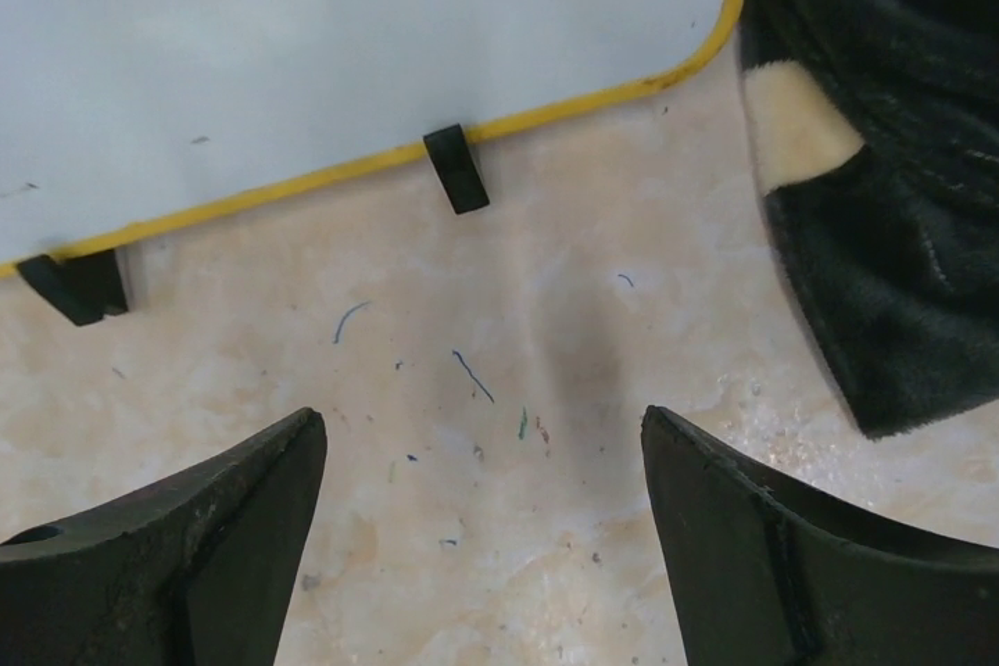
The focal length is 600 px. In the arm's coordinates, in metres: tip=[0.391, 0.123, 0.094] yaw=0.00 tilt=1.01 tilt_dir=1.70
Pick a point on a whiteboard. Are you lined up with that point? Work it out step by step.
Whiteboard: pixel (113, 111)
Spot straight below the gripper: (526, 418)
Error right in the image ≈ -0.120 m
Error up in the image ≈ 0.094 m
Image right, in the arm's axes = (cos(yaw), sin(yaw)) = (cos(0.00), sin(0.00)) = (1.000, 0.000)
Image up, in the arm's axes = (-sin(yaw), cos(yaw)) = (0.000, 1.000)
Move = error right × image right + error up × image up = -0.120 × (1.000, 0.000) + 0.094 × (0.000, 1.000) = (-0.120, 0.094) m
Target = tip + move = (0.391, 0.123) + (-0.120, 0.094) = (0.271, 0.217) m
Distance to move = √((-0.120)² + 0.094²) = 0.152 m
Lined up (within 0.02 m)? 0.152 ≥ 0.02, so no
